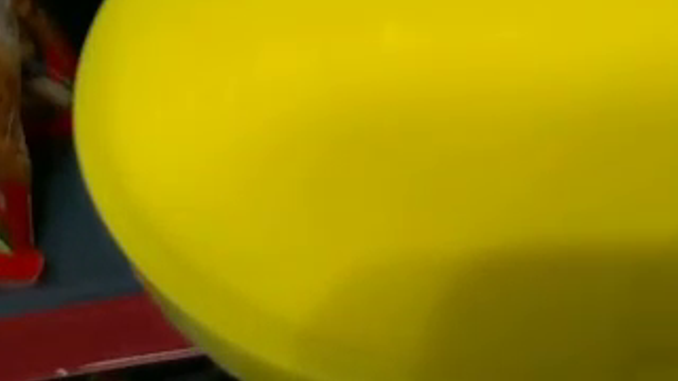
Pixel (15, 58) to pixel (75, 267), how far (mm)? ~155 mm.
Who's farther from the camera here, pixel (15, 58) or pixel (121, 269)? Pixel (15, 58).
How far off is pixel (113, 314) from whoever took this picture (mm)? ~363 mm.
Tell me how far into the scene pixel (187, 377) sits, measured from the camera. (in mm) ~813 mm.
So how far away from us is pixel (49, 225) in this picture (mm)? ~428 mm.
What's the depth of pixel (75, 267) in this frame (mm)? ~391 mm.
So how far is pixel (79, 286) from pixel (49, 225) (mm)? ~68 mm.
